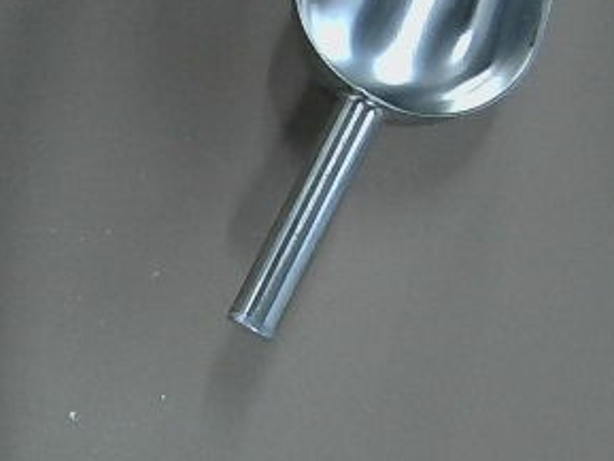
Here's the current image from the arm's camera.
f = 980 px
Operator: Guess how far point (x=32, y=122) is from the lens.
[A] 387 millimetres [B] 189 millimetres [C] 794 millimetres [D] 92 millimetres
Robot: A
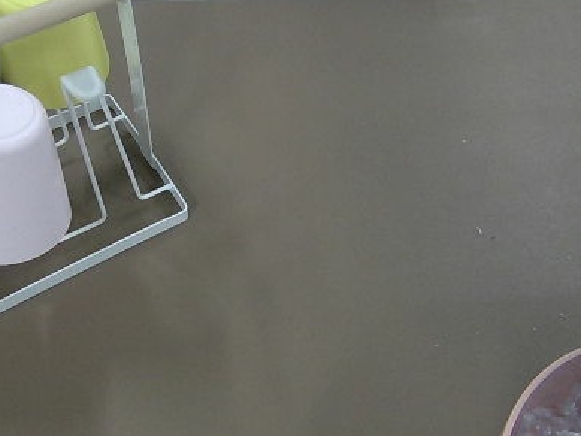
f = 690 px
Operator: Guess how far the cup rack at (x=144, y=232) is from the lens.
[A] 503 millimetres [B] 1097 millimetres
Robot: A
